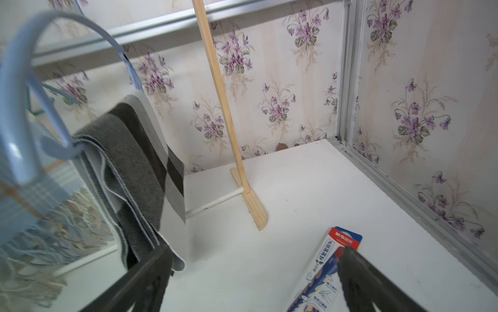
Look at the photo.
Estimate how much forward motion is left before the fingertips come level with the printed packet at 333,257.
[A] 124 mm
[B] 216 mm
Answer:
[A] 124 mm
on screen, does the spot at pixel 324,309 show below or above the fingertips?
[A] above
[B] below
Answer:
[B] below
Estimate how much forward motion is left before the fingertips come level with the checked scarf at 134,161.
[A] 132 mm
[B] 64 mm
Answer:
[A] 132 mm
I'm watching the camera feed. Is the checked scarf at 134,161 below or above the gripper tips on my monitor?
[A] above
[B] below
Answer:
[A] above
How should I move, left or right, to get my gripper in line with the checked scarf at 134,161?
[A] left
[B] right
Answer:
[A] left
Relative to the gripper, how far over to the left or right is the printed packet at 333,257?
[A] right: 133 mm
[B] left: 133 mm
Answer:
[A] right: 133 mm
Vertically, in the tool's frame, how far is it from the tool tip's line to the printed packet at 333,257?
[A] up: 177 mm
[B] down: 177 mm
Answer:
[B] down: 177 mm
